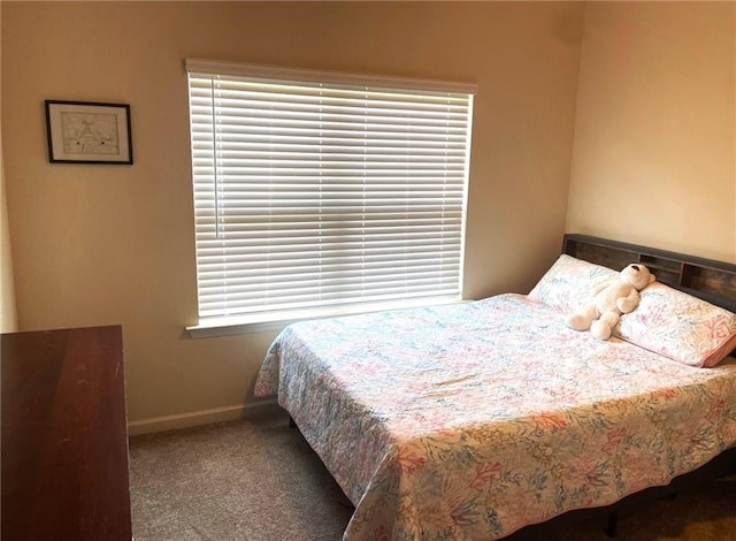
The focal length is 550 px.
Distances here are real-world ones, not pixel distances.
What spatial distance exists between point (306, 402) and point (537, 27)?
2.65 metres

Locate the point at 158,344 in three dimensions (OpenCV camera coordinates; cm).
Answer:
(-110, 39, 287)

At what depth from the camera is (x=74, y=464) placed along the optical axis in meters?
1.12

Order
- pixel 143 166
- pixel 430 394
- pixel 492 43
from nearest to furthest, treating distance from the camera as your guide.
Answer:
pixel 430 394, pixel 143 166, pixel 492 43

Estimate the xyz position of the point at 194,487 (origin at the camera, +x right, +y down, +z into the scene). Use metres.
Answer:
(-0.78, 0.98, 2.48)

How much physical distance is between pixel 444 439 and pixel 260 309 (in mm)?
1600

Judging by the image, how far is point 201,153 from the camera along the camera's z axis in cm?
281

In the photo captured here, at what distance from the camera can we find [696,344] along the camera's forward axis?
8.11 feet

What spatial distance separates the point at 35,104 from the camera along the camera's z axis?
8.03 ft

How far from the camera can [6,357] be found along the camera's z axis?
5.41 ft

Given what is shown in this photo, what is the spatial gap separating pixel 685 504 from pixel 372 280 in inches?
75.9

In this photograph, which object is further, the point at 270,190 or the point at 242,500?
the point at 270,190

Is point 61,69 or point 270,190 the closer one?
point 61,69

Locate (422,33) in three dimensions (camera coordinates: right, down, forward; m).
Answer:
(0.31, -1.35, 3.12)

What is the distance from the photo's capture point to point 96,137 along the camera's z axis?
101 inches

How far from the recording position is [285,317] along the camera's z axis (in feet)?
10.2

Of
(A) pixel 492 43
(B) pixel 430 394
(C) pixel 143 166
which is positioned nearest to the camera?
(B) pixel 430 394

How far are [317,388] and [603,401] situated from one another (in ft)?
3.76

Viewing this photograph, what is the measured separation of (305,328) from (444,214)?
1210 millimetres

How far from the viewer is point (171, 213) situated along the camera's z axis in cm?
278

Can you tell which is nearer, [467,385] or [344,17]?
[467,385]

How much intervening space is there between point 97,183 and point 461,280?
7.16 ft

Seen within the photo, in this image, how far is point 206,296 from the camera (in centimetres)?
296
